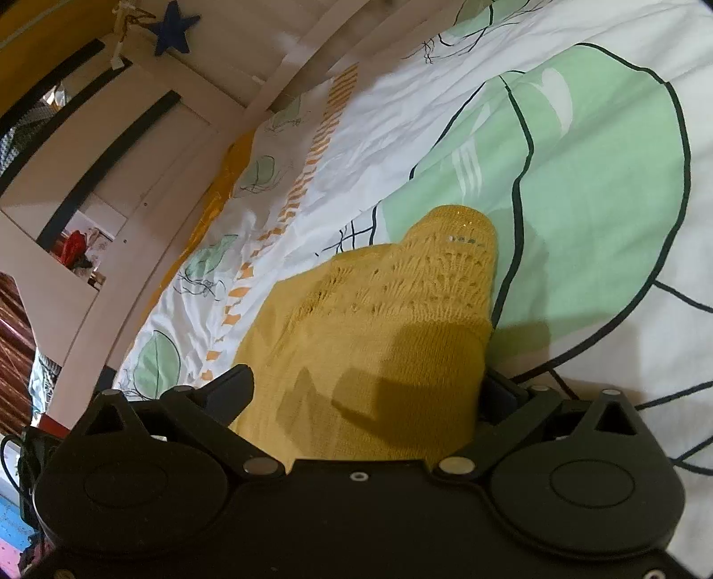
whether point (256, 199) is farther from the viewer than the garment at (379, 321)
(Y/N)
Y
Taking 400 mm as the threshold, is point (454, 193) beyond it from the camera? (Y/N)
N
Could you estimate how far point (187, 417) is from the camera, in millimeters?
69
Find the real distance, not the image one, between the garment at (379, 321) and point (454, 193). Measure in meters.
0.107
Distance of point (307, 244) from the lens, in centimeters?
35.4
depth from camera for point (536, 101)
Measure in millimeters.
159
